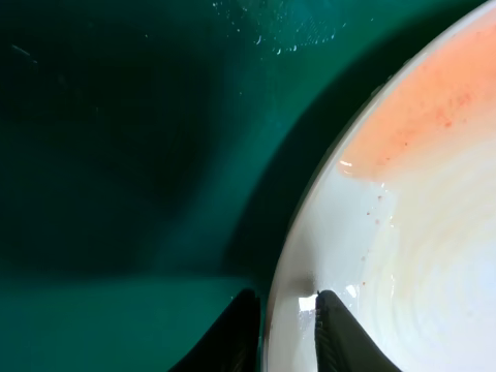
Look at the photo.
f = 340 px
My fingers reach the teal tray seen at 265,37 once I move 0.4 centimeters left, 6.9 centimeters up and 1.5 centimeters forward.
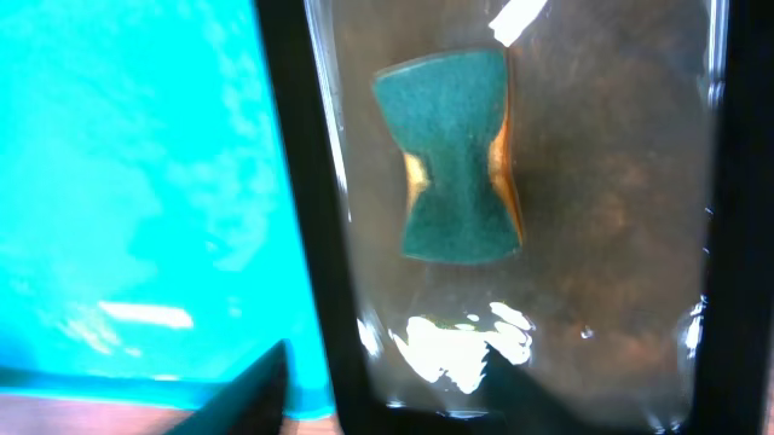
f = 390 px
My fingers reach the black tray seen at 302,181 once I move 4.0 centimeters left, 0.6 centimeters up and 11.0 centimeters forward.
